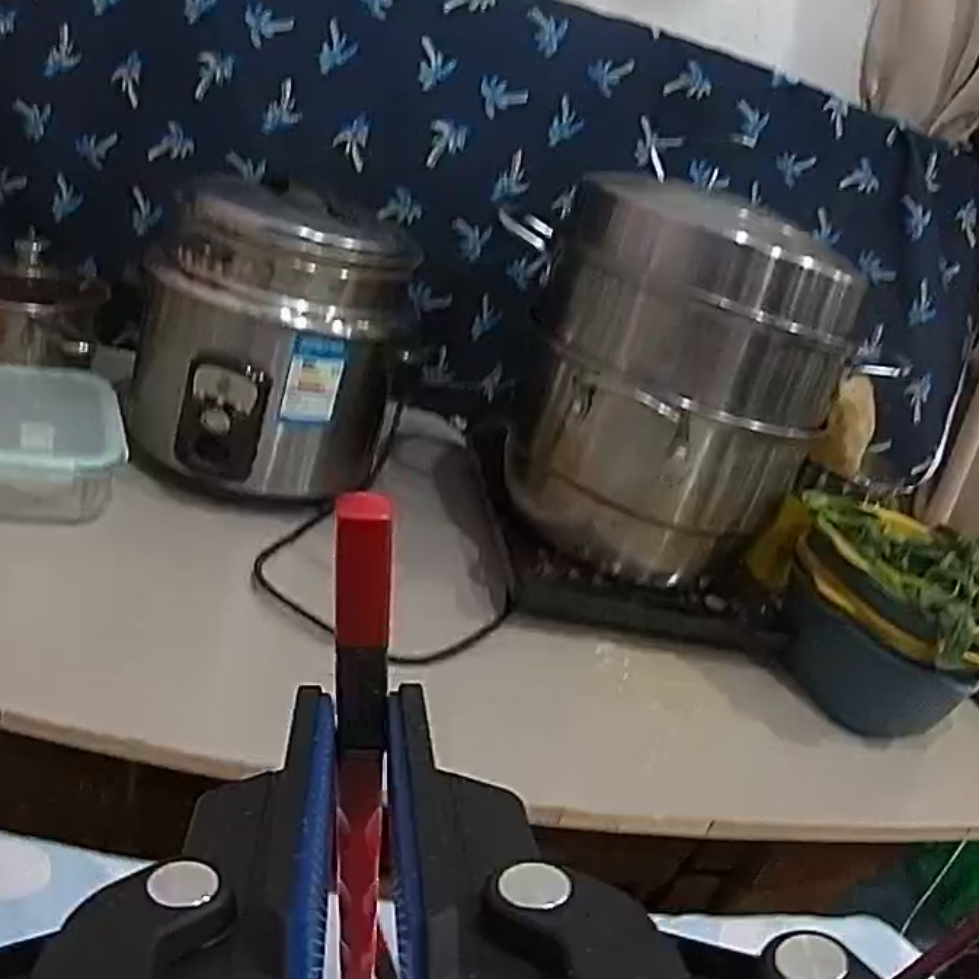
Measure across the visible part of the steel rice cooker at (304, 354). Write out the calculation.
True size ≈ 22.9 cm
Endpoints: (142, 321), (397, 373)
Apparent size = √((397 − 142)² + (373 − 321)²) = 260 px
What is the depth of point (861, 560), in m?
0.66
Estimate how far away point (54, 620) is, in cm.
58.5
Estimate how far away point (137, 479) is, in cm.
79.7
